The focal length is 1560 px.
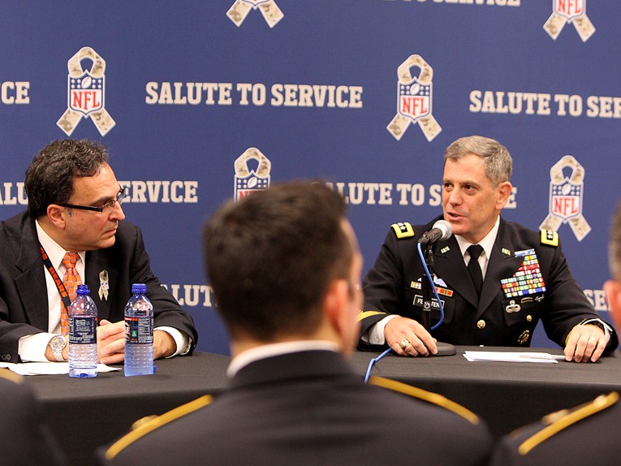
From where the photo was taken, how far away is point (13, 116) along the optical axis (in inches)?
301

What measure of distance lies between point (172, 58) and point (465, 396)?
375 cm

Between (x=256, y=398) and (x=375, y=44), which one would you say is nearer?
(x=256, y=398)

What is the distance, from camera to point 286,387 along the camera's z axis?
2064mm

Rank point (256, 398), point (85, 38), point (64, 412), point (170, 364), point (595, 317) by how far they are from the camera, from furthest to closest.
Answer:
point (85, 38) > point (595, 317) > point (170, 364) > point (64, 412) > point (256, 398)

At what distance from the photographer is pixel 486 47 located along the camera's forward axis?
787 cm

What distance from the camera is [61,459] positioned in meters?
2.38

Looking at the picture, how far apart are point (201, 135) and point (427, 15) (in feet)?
4.20

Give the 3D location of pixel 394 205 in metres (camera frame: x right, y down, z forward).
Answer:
(0.43, -0.14, 7.89)

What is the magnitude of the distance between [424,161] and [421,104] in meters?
0.29

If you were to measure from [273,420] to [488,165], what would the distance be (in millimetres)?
4449

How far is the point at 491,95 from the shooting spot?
7863 mm

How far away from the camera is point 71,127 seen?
766 centimetres

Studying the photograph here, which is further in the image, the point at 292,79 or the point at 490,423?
the point at 292,79

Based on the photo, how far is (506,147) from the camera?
26.0 feet

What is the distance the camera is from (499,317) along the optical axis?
614 centimetres

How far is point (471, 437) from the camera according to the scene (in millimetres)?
2080

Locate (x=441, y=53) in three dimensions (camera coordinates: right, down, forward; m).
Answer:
(0.66, -0.90, 7.84)

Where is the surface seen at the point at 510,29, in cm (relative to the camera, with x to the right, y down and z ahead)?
(101, -103, 790)

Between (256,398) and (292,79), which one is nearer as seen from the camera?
(256,398)

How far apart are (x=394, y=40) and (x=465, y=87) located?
17.0 inches

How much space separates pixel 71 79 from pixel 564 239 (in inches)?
104

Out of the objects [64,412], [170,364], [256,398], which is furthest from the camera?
[170,364]
